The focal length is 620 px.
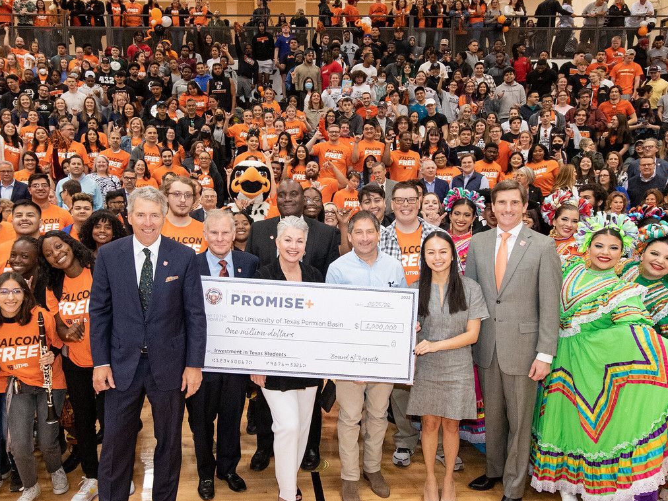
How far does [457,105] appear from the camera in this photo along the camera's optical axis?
1208 centimetres

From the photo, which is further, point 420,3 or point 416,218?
point 420,3

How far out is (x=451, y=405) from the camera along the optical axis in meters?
3.86

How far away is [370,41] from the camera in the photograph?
13984 mm

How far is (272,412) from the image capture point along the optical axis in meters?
3.72

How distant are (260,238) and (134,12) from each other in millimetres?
12145

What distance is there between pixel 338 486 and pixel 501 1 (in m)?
31.2

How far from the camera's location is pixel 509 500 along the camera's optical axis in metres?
3.99

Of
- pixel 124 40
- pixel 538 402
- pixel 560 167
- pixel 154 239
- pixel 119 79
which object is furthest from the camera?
pixel 124 40

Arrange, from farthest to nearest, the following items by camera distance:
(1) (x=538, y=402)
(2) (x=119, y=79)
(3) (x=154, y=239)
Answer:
(2) (x=119, y=79), (1) (x=538, y=402), (3) (x=154, y=239)

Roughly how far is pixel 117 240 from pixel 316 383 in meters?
1.49

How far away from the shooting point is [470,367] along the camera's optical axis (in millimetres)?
3900

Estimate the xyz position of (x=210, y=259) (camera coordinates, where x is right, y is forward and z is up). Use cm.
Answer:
(-79, 391, -6)

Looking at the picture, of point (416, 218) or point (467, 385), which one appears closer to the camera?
point (467, 385)

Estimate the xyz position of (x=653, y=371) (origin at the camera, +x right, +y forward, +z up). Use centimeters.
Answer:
(177, 362, -68)

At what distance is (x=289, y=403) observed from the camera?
371 centimetres

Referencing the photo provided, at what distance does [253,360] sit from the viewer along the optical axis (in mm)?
3622

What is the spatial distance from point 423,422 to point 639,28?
1353 centimetres

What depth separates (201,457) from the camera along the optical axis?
413 cm

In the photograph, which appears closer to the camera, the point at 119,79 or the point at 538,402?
the point at 538,402

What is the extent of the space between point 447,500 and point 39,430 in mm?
2640

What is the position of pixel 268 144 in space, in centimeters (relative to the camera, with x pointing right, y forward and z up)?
(-104, 960, 166)

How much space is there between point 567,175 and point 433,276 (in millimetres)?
4270
